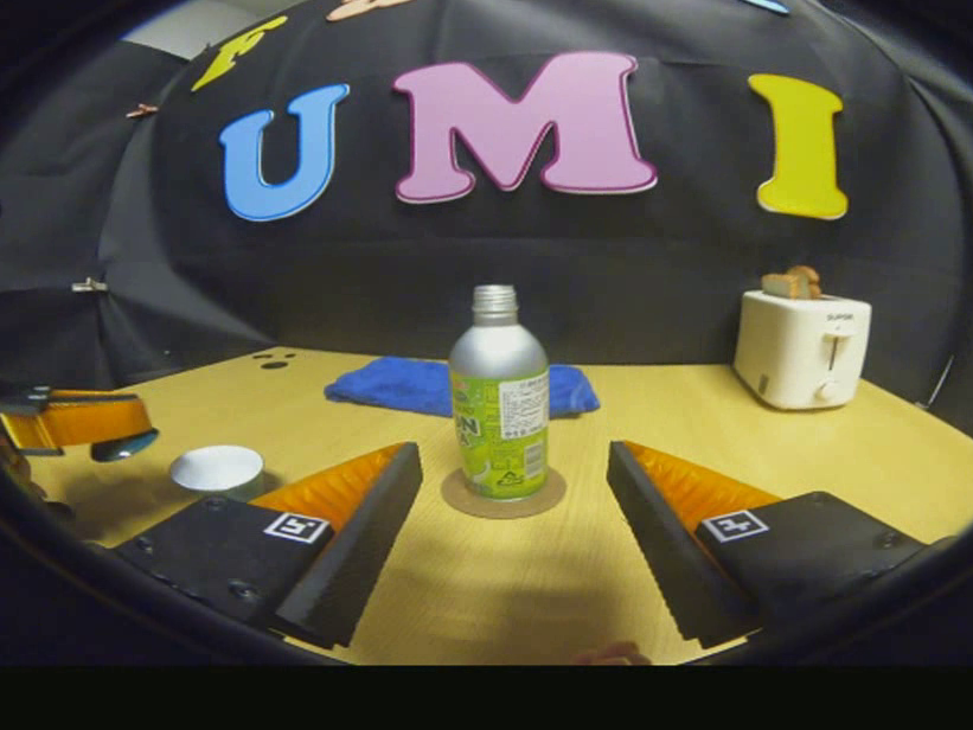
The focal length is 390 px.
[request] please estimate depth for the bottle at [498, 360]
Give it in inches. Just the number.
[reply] 9.3
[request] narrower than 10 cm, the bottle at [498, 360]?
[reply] yes
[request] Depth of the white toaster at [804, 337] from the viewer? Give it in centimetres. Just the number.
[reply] 34.4
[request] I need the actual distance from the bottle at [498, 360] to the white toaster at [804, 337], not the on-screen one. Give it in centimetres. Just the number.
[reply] 36.1
